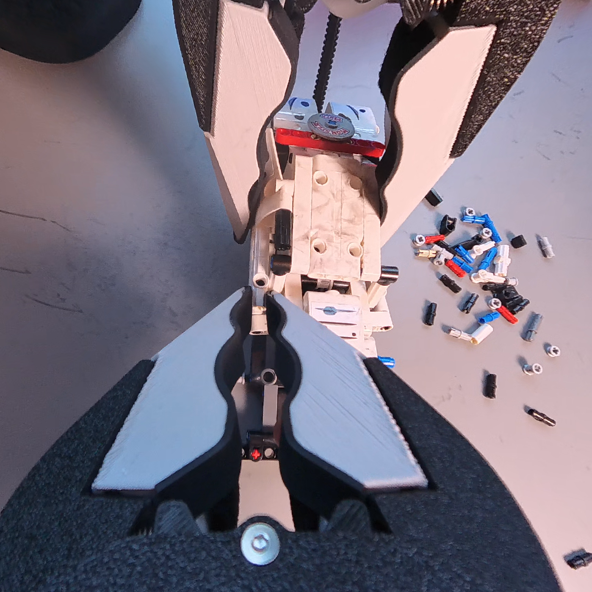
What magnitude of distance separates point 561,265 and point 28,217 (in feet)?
1.262

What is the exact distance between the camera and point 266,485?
0.186 m

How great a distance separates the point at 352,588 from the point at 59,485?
0.053 m

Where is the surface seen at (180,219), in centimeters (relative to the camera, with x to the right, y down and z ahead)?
(-8.1, -5.1, 23.1)

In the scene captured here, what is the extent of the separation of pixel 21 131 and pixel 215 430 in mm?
272

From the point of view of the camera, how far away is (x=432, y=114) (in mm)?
126

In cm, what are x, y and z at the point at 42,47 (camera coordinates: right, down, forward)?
(-18.3, -17.5, 24.2)

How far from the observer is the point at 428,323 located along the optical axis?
0.241 m

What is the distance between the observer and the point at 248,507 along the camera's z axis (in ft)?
0.591

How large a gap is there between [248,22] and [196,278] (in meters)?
0.142

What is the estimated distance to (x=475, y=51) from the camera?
11.2 cm

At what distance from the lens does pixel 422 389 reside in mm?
228

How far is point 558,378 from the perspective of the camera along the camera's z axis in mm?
253

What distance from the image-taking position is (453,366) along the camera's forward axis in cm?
23.9

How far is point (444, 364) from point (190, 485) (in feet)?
0.700

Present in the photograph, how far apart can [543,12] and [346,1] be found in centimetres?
5.5

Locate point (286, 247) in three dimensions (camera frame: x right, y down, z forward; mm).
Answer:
(-6, -19, 147)

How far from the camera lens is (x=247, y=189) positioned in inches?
5.95
